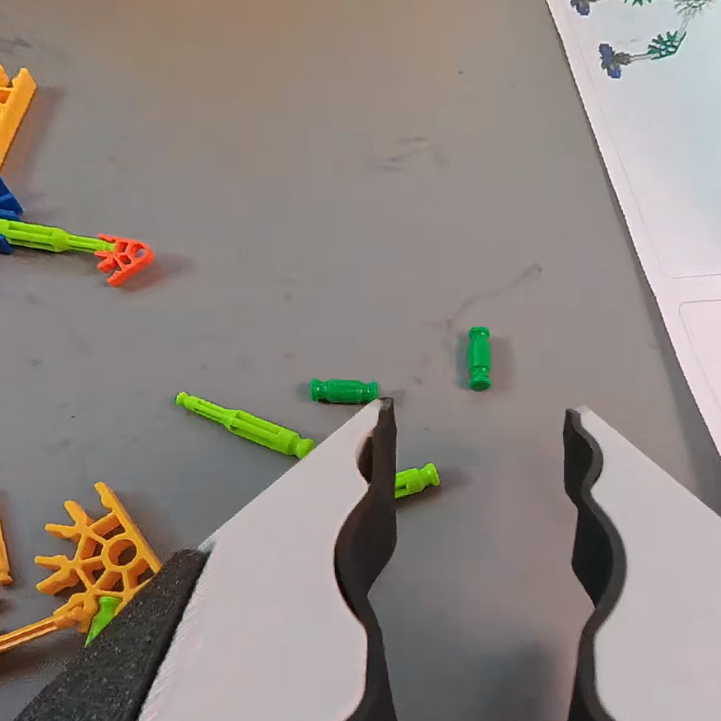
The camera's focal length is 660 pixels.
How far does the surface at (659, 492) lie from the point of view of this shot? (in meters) 0.097 meters.
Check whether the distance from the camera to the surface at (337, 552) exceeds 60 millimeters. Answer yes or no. Yes.
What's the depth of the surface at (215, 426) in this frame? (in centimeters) 18.4 centimeters.
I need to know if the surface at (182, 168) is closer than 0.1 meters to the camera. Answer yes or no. No.
